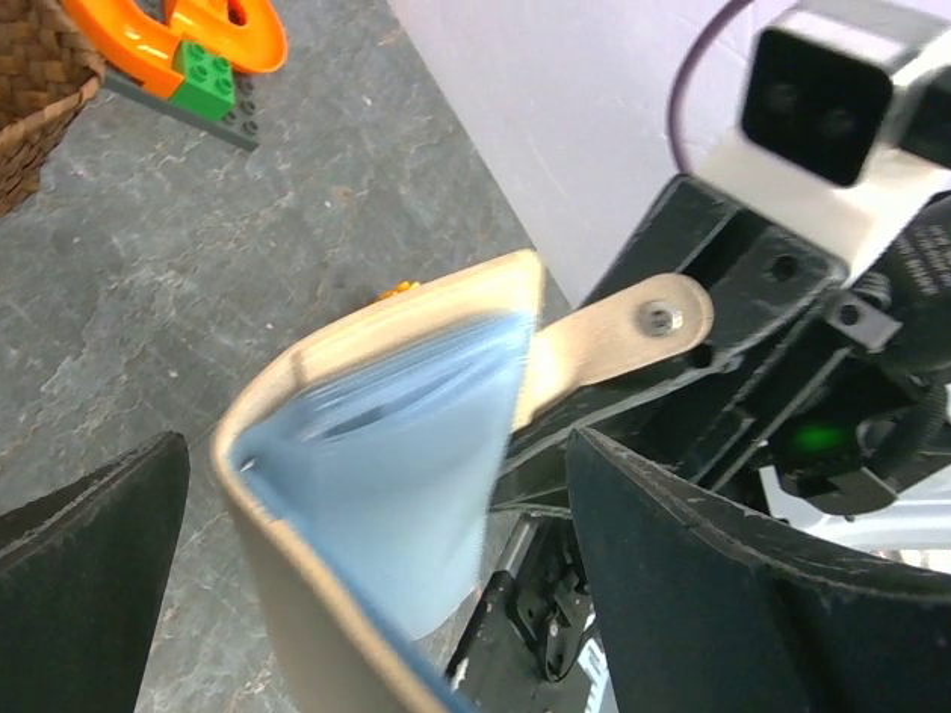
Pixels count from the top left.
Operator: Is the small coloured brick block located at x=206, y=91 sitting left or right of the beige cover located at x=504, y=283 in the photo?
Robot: Left.
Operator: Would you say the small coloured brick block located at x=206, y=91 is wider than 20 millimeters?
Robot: Yes.
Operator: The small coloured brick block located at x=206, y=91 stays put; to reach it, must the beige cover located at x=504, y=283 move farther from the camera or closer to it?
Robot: Farther.
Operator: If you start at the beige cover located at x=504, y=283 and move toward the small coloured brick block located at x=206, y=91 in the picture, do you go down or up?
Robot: Up.
